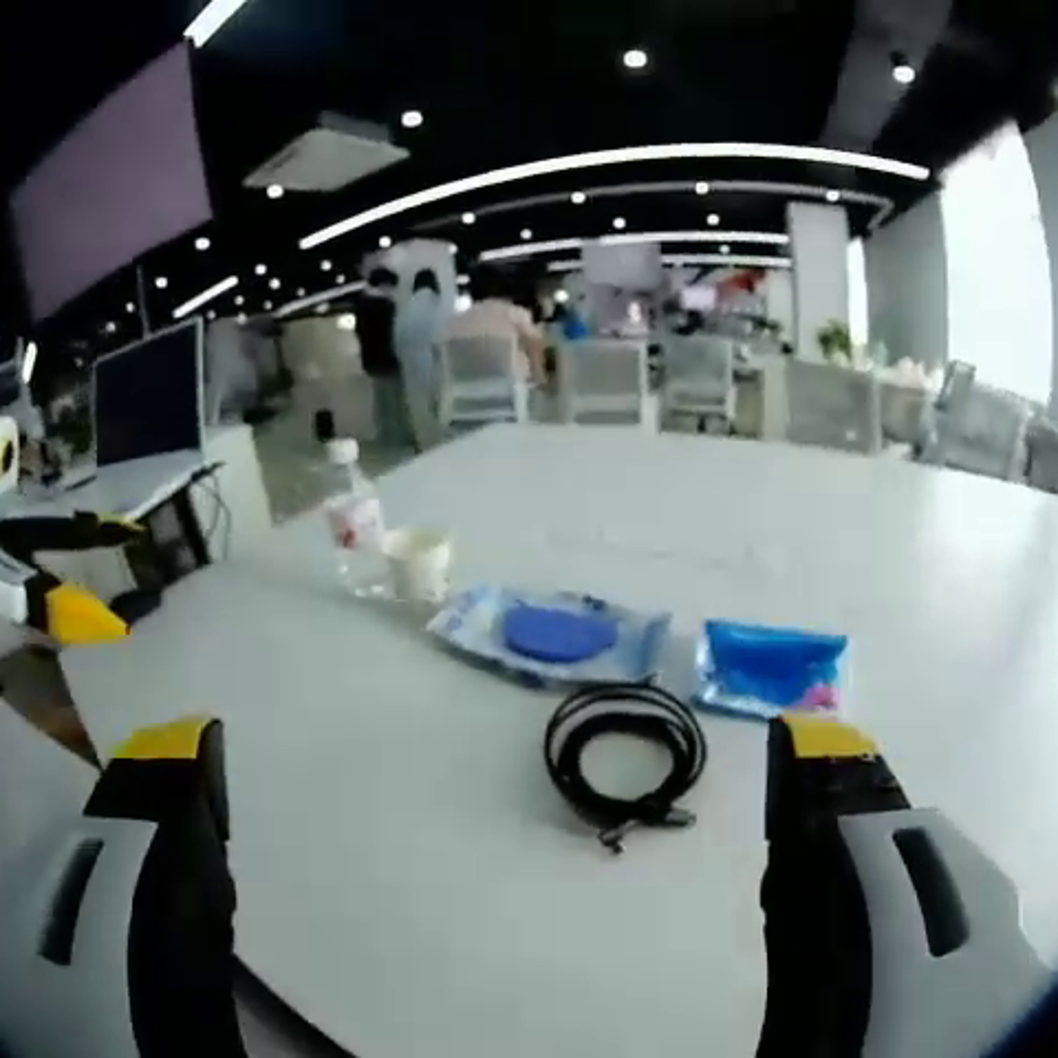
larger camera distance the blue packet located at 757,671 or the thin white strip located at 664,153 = The thin white strip
